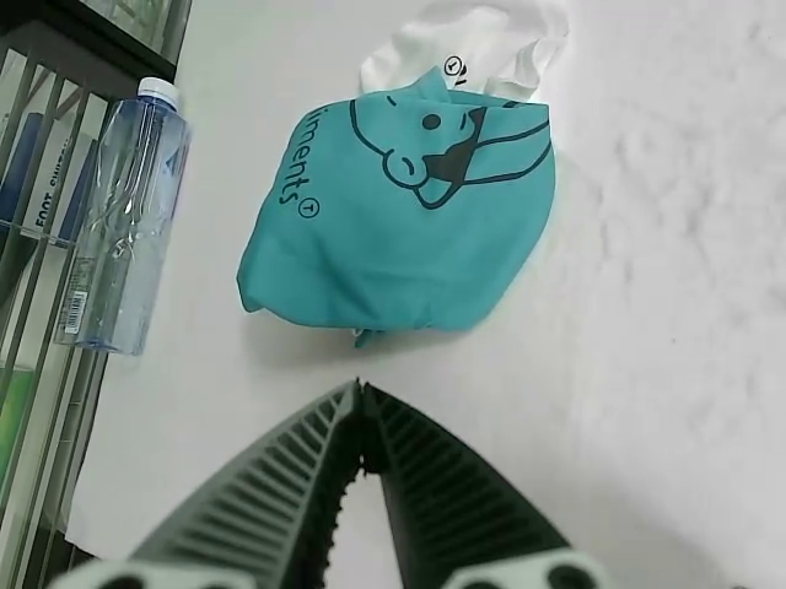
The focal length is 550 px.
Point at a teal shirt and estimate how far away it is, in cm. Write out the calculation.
Location: (405, 232)
Edges: (280, 166), (529, 255)
Span in pixels = √((529 - 280)² + (255 - 166)²) = 264 px
Actual span ≈ 15.4 cm
Depth = focal length · actual span / span in pixels = 550 · 15.4 / 264 = 32.1 cm
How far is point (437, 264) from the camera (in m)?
0.294
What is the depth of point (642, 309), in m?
0.260
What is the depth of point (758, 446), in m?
0.224
